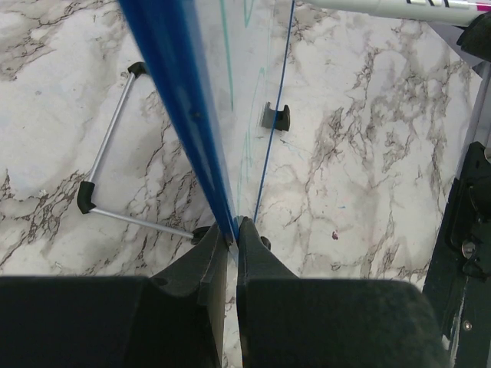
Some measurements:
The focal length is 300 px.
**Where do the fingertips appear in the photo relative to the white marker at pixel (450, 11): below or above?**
below

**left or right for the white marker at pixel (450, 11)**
right

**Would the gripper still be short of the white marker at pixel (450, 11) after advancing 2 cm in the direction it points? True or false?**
true

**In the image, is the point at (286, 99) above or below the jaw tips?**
above

